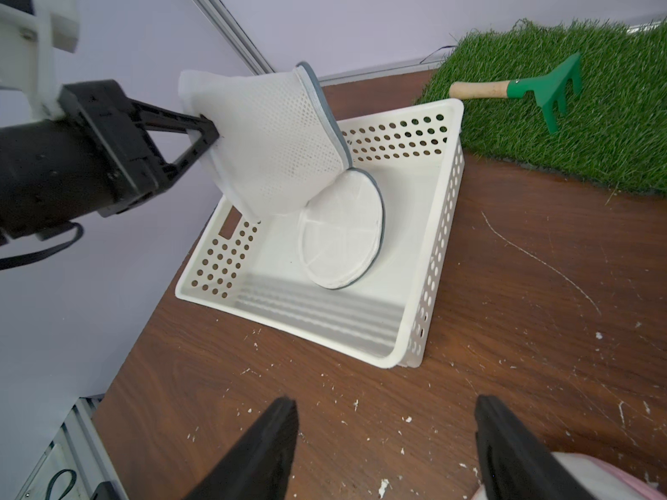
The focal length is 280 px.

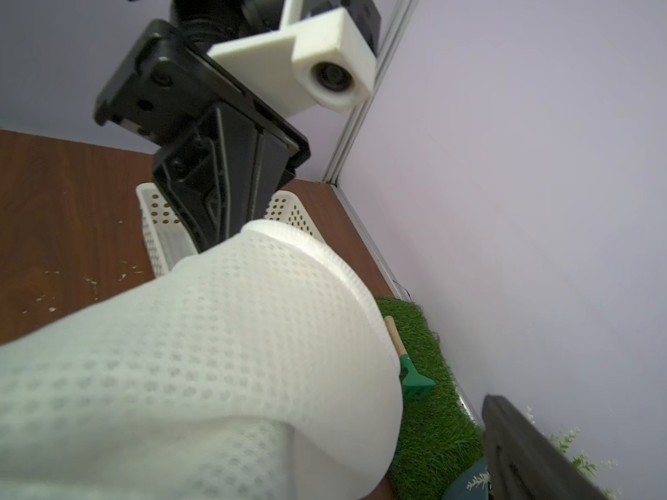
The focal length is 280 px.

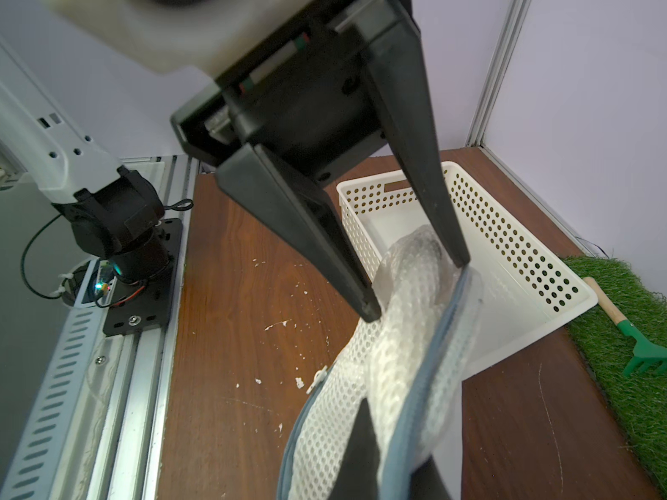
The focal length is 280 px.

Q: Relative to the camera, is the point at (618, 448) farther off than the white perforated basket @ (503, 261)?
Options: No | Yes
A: No
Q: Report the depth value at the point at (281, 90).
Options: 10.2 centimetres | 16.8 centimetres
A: 10.2 centimetres
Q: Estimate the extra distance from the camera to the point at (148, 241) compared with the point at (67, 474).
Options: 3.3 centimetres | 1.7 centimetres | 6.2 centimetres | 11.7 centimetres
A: 11.7 centimetres
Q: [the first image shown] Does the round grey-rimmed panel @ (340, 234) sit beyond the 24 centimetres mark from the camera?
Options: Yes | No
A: Yes
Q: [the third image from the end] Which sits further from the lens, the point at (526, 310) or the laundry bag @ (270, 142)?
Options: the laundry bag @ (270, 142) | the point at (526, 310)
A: the laundry bag @ (270, 142)
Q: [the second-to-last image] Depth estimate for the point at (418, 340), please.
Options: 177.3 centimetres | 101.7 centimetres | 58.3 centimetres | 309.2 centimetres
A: 58.3 centimetres
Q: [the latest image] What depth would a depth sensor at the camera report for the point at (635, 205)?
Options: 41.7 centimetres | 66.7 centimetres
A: 41.7 centimetres
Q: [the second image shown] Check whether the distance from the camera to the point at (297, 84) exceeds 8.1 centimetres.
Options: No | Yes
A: Yes
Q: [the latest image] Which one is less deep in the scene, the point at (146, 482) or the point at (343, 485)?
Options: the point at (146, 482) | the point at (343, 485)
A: the point at (343, 485)
